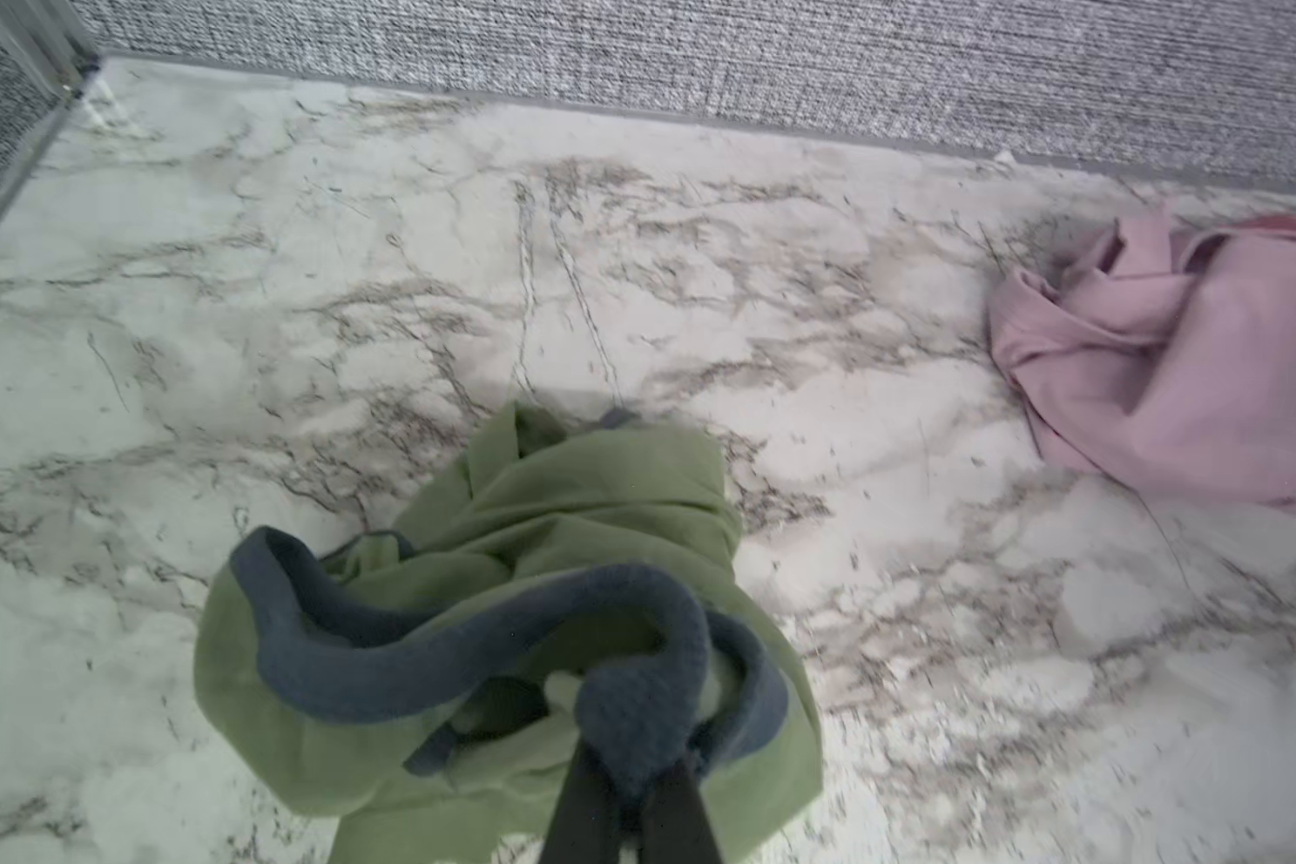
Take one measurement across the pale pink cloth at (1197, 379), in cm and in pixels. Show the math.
Physical span ≈ 16.3 cm
Edge pixels: (1190, 496), (1208, 231)
Span in pixels = √((1208 − 1190)² + (496 − 231)²) = 266 px
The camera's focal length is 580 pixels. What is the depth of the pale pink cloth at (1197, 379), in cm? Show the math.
Depth = focal length × physical span / span in pixels = 580 × 16.3 / 266 = 35.5 cm
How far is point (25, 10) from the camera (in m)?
0.44
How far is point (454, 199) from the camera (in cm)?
43.4
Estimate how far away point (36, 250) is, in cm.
37.5
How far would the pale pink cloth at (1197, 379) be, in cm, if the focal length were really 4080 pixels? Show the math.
Depth = focal length × physical span / span in pixels = 4080 × 16.3 / 266 = 250.0 cm
